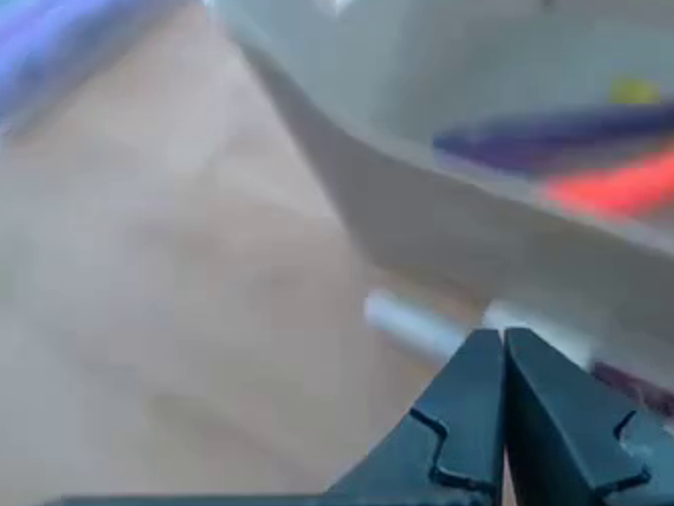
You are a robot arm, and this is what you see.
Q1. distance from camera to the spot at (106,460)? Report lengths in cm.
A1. 17.7

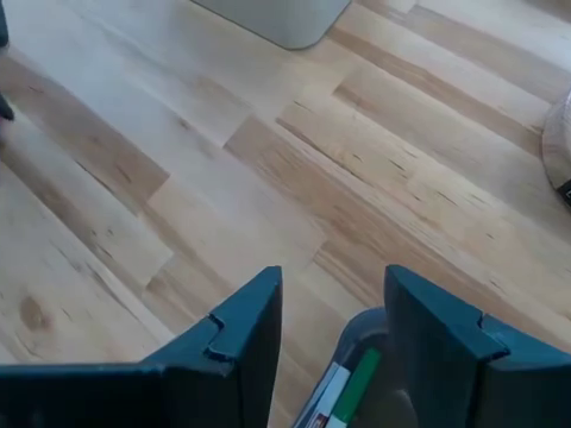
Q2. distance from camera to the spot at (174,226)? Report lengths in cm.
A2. 31.1

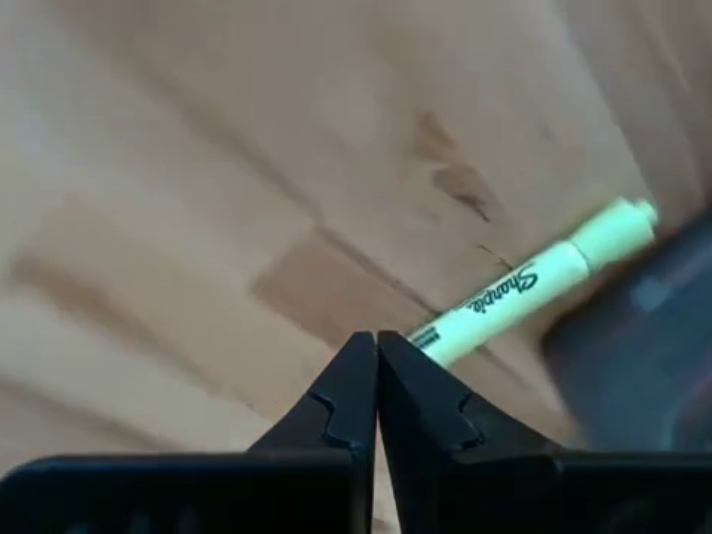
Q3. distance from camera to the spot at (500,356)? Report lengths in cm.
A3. 23.6

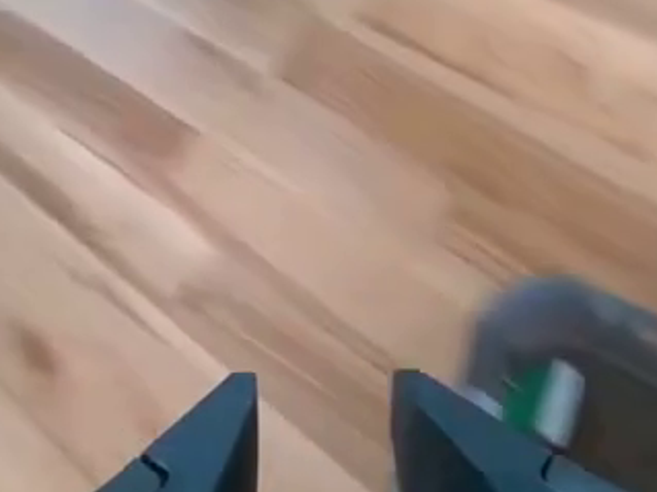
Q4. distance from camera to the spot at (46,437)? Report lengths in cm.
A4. 34.6

